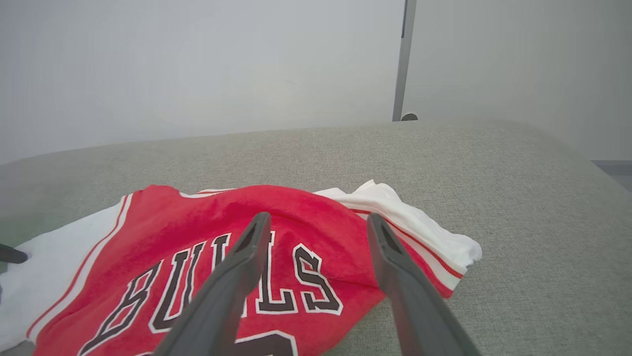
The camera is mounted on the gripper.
is the surface at (533,47) nearer to camera compared to the surface at (565,224)
no
Along the viewing direction, how far away is the surface at (80,115)? Reply in plain English.
From the lens, the surface at (80,115) is about 64.8 cm away.
What is the distance between the surface at (565,224) and the surface at (58,210), measured point to point? Reply in plain English.
The Euclidean distance from the surface at (565,224) to the surface at (58,210) measures 56.2 cm.
How far from the camera would you say the surface at (166,277) is? Reply in plain English.
The estimated depth of the surface at (166,277) from the camera is 17.2 cm.
If I'm looking through this camera, how far away is the surface at (307,306)? Reply in plain English.
Relative to the camera, the surface at (307,306) sits at a depth of 16.3 cm.
please estimate depth for the surface at (99,214)
Reply in plain English.
The camera is separated from the surface at (99,214) by 27.3 cm.
Find the distance between the surface at (58,210) and the camera. Reply in plain English.
In camera coordinates, the surface at (58,210) has a depth of 29.3 cm.
